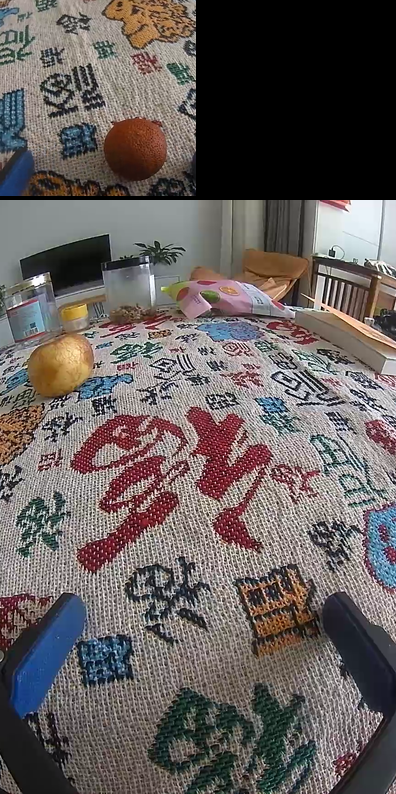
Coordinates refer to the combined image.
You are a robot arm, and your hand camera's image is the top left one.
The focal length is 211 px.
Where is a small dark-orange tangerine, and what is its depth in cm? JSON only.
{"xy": [135, 148], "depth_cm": 9.3}
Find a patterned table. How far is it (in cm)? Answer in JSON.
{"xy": [148, 45], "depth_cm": 17.3}
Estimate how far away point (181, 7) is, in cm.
21.5
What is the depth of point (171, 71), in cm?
15.4
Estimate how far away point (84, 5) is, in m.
0.217
